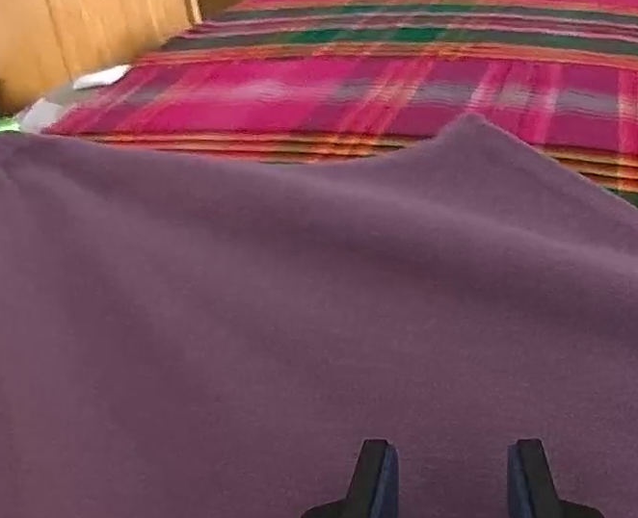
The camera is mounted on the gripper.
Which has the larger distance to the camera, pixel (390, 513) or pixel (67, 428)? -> pixel (67, 428)
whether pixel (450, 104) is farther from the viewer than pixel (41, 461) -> yes
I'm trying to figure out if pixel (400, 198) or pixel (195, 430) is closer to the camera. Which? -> pixel (195, 430)
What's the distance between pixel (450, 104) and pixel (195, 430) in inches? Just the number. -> 8.4
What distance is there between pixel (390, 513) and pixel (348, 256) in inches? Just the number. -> 3.7
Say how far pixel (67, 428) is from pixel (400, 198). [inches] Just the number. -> 5.0
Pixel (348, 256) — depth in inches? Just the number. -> 7.1
